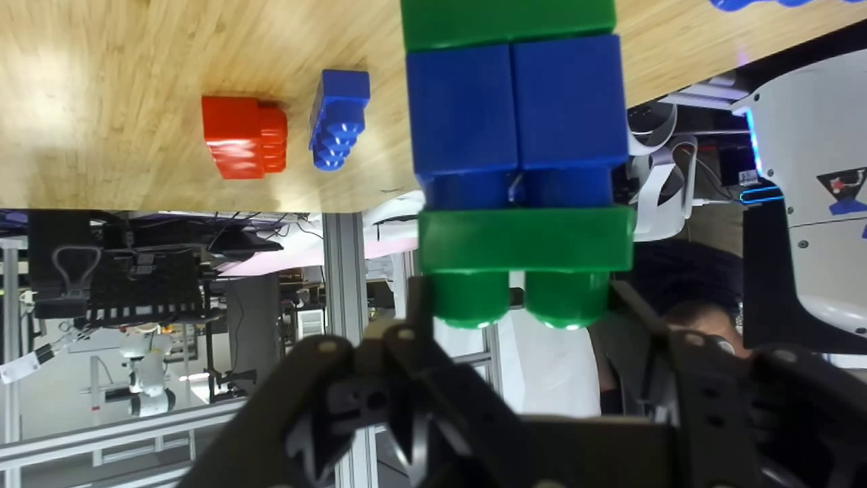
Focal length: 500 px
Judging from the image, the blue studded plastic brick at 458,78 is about 46mm long.
